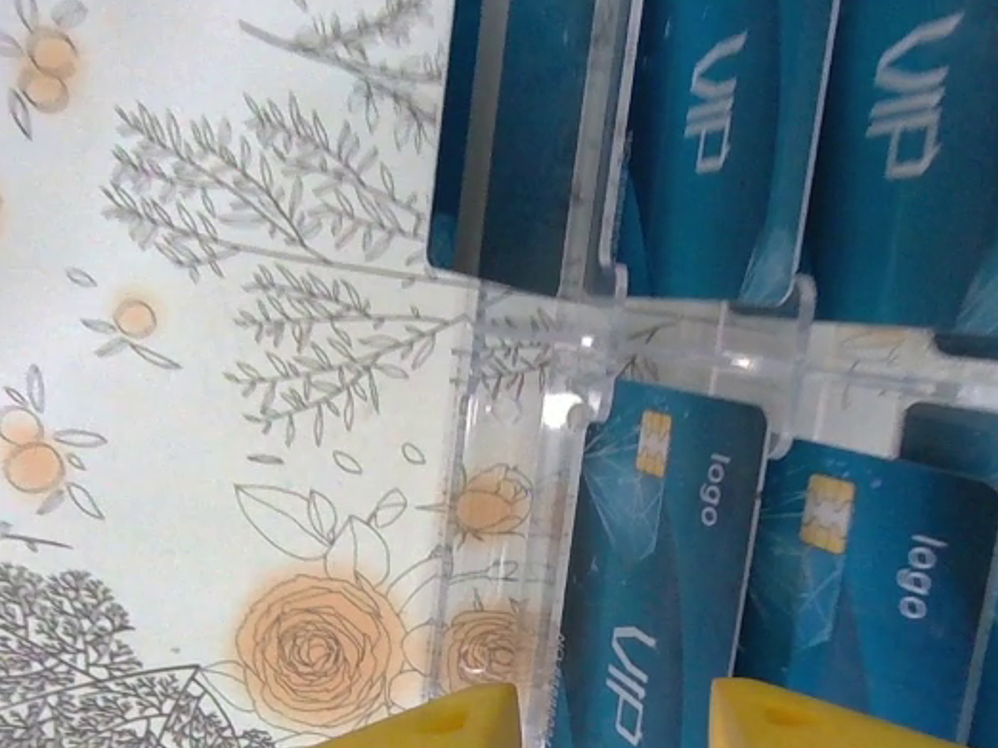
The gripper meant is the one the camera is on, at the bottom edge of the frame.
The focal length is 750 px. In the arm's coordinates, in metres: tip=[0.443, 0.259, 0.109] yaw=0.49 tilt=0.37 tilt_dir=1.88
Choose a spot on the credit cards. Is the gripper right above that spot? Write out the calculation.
Credit cards: pixel (660, 605)
Spot straight below the gripper: (596, 604)
Offset right in the image: about 0.011 m
Offset up in the image: about 0.003 m
Image right, in the arm's axes = (cos(yaw), sin(yaw)) = (cos(0.49), sin(0.49)) = (0.882, 0.471)
Image up, in the arm's axes = (-sin(yaw), cos(yaw)) = (-0.471, 0.882)
Move = offset right * image right + offset up * image up = 0.011 * (0.882, 0.471) + 0.003 * (-0.471, 0.882) = (0.008, 0.008) m
Target = tip + move = (0.443, 0.259) + (0.008, 0.008) = (0.451, 0.267) m
Length of the move = sqrt(0.008^2 + 0.008^2) = 0.011 m
Lined up (within 0.02 m)? 0.011 < 0.02, so yes
